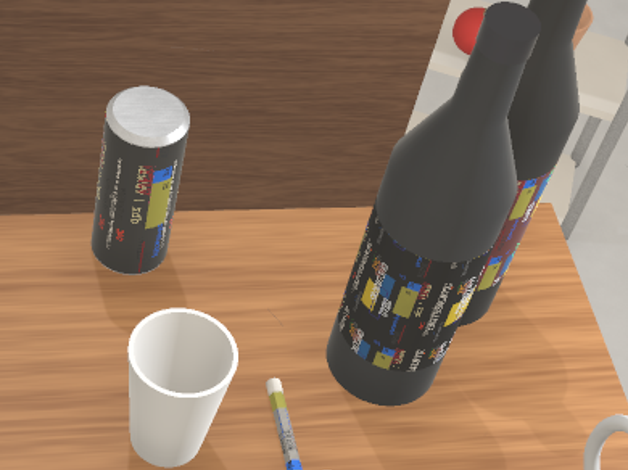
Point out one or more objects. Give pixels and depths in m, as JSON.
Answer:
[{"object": "can", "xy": [139, 179], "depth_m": 0.926}, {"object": "pencil", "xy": [290, 451], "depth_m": 0.922}, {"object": "cup", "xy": [176, 366], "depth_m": 0.905}, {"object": "bottle", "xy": [433, 224], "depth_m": 0.839}]

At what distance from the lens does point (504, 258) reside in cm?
98.3

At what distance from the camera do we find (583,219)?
2227mm

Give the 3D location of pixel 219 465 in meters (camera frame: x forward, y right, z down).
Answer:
(0.915, -0.059, 0.145)

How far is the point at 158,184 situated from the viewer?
3.062 feet

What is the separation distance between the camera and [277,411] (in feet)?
3.09

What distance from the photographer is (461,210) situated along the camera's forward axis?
83.1 centimetres

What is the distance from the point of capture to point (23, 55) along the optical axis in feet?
4.26

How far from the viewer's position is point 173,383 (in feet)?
3.01

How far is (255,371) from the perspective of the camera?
969mm

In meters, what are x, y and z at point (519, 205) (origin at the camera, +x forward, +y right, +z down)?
(0.937, 0.129, -0.018)
